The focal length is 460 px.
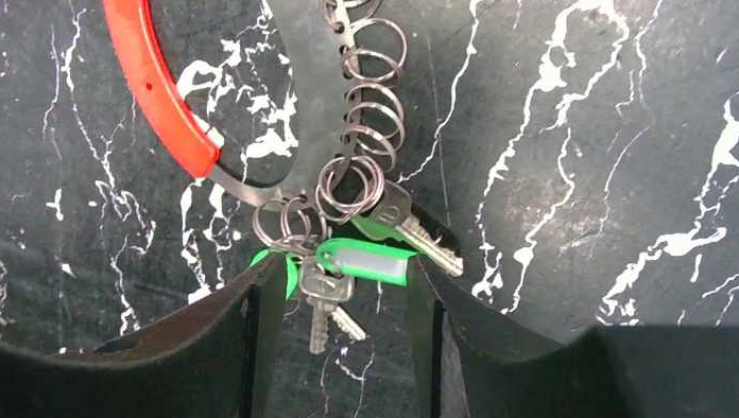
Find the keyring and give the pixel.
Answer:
(290, 46)

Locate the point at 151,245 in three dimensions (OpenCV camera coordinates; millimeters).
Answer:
(-102, 17, 215)

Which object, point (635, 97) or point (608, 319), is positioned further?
point (608, 319)

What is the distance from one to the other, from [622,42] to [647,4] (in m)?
0.013

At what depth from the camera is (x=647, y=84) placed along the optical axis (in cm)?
15.6

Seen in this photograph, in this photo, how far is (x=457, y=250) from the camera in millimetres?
188

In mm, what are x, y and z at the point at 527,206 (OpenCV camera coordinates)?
(61, -1, 177)

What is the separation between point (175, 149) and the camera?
189 mm

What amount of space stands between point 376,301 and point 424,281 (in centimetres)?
9.4

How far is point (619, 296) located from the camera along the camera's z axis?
18.3cm

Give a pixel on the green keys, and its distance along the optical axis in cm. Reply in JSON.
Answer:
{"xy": [363, 260], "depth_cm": 18.5}

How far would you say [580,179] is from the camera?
17.0 centimetres

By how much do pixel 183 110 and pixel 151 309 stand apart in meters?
0.104

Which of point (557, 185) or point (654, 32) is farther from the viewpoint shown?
point (557, 185)

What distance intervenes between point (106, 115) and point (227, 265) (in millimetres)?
83

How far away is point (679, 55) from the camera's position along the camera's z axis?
0.496ft

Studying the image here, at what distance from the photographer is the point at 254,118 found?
18.5 centimetres

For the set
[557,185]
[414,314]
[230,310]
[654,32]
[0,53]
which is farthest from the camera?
[0,53]

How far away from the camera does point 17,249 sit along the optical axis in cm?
23.0
